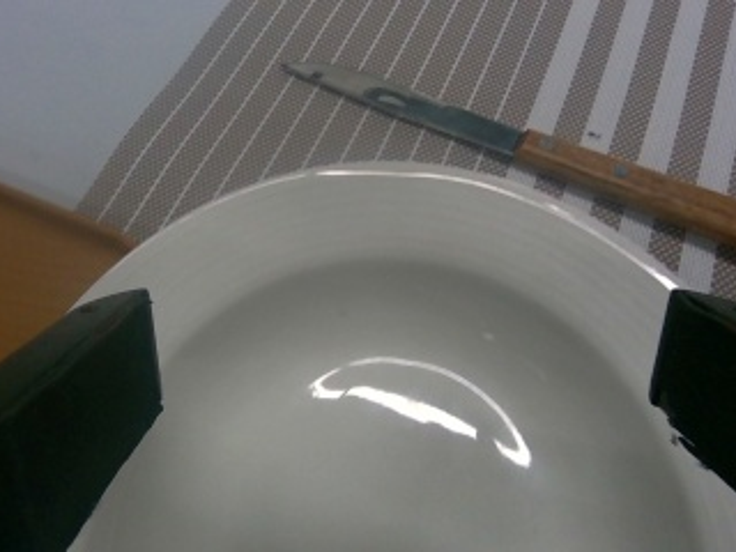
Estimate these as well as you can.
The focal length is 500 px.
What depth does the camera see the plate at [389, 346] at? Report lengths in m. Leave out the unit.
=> 0.158
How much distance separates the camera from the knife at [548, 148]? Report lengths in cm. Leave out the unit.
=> 18.8
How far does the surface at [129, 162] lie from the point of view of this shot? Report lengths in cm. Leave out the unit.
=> 20.1
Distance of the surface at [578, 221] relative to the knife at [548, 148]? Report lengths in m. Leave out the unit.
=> 0.052
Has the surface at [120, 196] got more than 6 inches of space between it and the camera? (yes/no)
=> yes
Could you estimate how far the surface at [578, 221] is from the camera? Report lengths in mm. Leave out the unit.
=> 148
